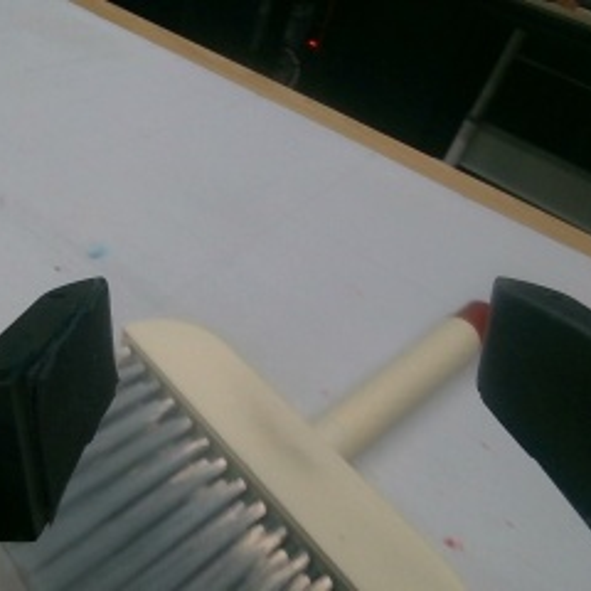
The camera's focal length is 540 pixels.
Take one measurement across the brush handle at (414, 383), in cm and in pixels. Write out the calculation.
Physical size ≈ 2.2 cm
Opposite edges: (396, 360), (425, 397)
Apparent size = √((425 - 396)² + (397 - 360)²) = 47 px
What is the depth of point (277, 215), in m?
0.34
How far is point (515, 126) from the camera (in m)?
1.52
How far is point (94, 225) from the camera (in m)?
0.28
